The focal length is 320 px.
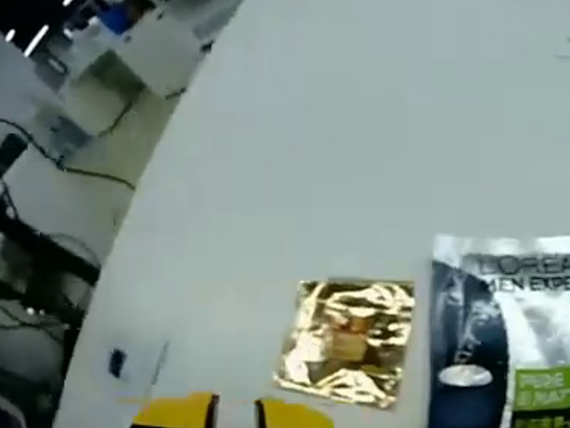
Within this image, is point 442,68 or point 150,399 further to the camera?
point 442,68

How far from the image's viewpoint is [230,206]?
24.9 cm

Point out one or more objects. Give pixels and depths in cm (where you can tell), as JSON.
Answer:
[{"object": "gold sachet", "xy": [345, 341], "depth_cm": 15.1}, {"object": "larger sachet", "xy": [529, 387]}]

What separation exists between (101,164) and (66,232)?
117.3 centimetres

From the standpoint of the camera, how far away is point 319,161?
23.2 centimetres

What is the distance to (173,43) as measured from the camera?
2.06 metres

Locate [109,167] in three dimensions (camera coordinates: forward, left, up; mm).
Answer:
(2309, 1382, 399)

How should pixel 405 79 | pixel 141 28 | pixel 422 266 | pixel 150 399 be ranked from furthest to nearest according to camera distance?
pixel 141 28 > pixel 405 79 > pixel 150 399 > pixel 422 266

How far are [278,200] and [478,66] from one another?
204mm

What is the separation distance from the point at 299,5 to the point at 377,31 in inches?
9.04

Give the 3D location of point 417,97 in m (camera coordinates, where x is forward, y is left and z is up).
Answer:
(0.225, -0.104, 0.090)

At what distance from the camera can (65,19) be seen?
3237 millimetres

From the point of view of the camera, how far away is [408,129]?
211 mm

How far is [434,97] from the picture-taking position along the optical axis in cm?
21.7

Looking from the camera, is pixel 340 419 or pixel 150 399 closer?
pixel 340 419

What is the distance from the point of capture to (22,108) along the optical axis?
8.513 ft

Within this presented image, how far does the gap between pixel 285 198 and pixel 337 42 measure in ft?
0.72

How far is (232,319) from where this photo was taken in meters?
0.19
